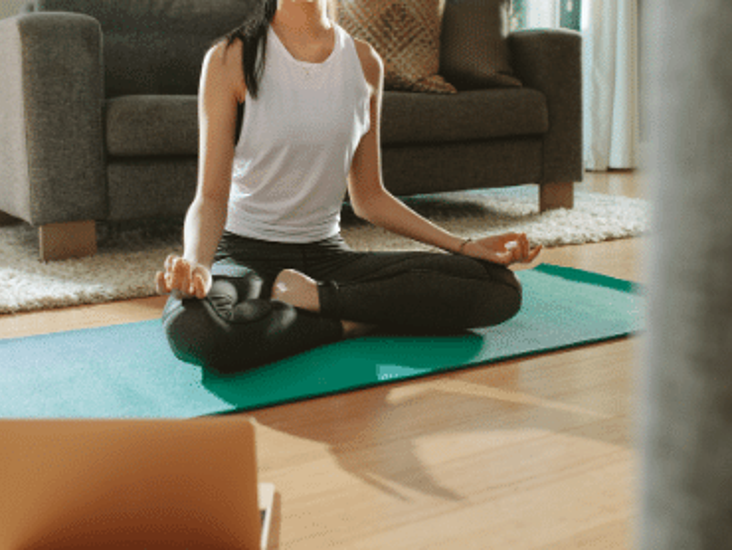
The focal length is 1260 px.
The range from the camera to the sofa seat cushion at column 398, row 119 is 14 feet.
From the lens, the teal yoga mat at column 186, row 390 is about 8 feet away.
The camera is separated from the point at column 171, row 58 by 14 feet.
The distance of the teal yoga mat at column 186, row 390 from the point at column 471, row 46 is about 8 feet.
